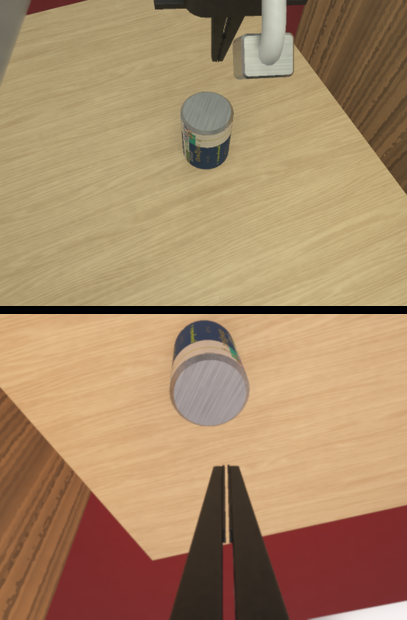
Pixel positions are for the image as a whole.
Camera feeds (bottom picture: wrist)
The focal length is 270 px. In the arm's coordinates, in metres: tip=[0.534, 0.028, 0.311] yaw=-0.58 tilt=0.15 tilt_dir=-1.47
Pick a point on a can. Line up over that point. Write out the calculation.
Can: pixel (207, 375)
Where the gripper would land: (202, 316)
Gap right in the picture ≈ -0.001 m
Gap up in the picture ≈ -0.020 m
Picture right, in the arm's axes = (cos(yaw), sin(yaw)) = (cos(-0.58), sin(-0.58)) = (0.836, -0.548)
Picture up, in the arm's axes = (-sin(yaw), cos(yaw)) = (0.548, 0.836)
Move = gap right · picture right + gap up · picture up = -0.001 · (0.836, -0.548) + (-0.020) · (0.548, 0.836) = (-0.012, -0.016) m
Goal = tip + move = (0.534, 0.028) + (-0.012, -0.016) = (0.522, 0.012) m
Distance to move = √((-0.012)² + (-0.016)²) = 0.02000 m
Lined up already (within 0.02 m)? 0.02000 ≥ 0.02, so no
